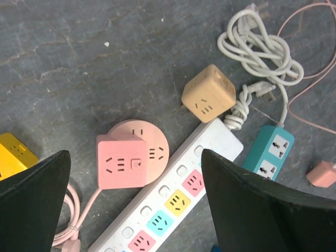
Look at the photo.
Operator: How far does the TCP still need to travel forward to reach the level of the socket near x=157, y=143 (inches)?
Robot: Approx. 4.7 in
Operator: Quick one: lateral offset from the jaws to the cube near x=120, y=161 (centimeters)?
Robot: 1.8 cm to the left
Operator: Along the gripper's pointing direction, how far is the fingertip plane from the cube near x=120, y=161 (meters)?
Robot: Approx. 0.061 m
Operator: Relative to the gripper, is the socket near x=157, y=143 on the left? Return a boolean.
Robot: False
